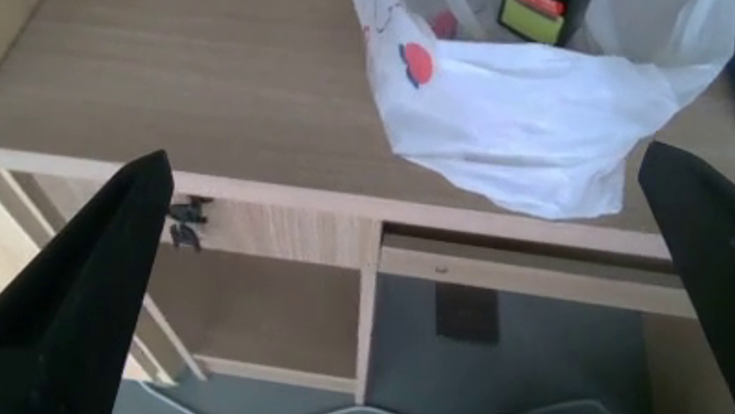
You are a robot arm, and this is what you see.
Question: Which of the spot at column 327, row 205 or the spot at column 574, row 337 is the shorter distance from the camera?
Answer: The spot at column 327, row 205

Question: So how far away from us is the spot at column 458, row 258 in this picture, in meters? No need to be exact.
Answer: 0.50 metres

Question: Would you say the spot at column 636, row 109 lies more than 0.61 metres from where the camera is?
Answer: No

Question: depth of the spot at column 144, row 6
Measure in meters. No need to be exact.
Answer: 0.50 metres

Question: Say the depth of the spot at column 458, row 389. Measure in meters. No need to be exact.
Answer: 1.03 metres

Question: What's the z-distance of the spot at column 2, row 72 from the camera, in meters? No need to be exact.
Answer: 0.46 metres

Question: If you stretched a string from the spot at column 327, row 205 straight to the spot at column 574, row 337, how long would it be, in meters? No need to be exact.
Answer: 0.81 metres

